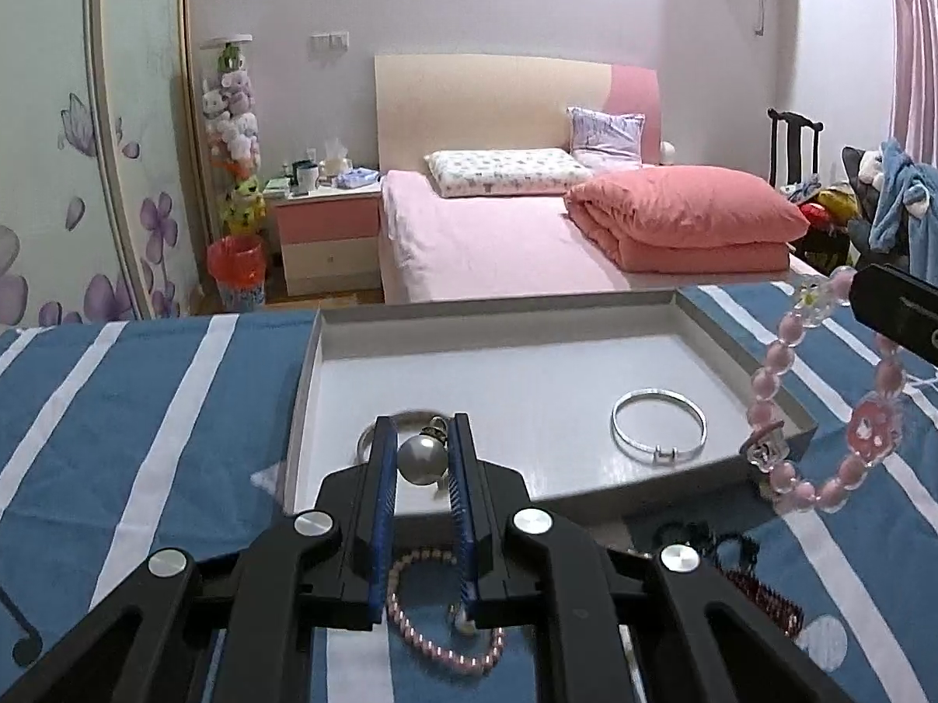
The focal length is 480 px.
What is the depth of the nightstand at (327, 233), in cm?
211.9
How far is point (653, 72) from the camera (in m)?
2.116
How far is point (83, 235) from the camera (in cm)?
112.7
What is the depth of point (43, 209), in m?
0.919
